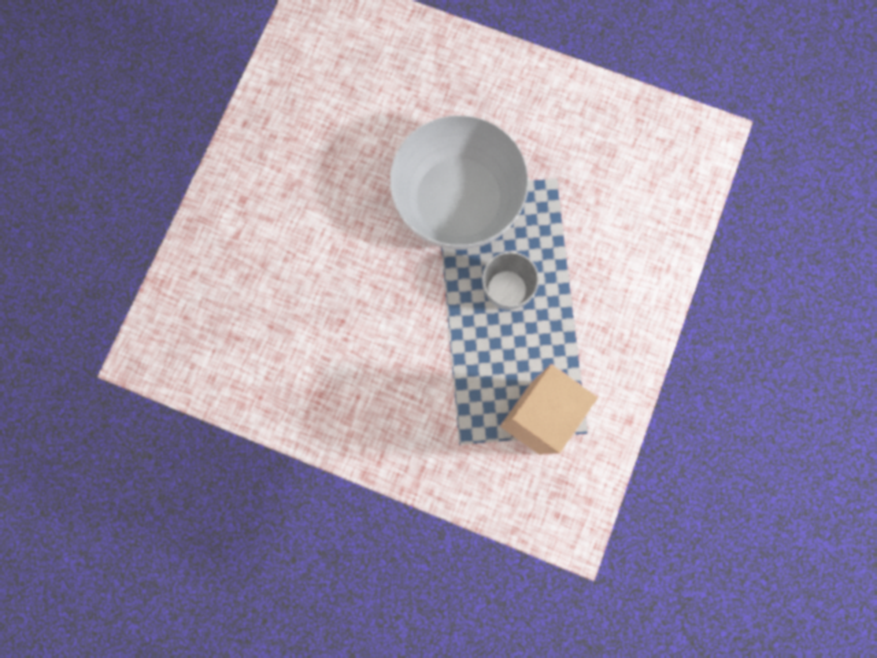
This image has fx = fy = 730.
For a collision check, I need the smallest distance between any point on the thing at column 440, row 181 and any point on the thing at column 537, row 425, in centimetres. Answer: 22.0
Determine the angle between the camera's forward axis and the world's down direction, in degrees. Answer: 10
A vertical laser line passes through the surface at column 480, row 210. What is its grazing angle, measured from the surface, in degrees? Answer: 90
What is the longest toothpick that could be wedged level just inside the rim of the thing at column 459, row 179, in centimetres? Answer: 21.3
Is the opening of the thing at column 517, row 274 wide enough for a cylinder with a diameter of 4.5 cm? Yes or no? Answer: yes
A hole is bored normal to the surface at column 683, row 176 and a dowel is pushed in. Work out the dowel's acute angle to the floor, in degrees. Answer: 90
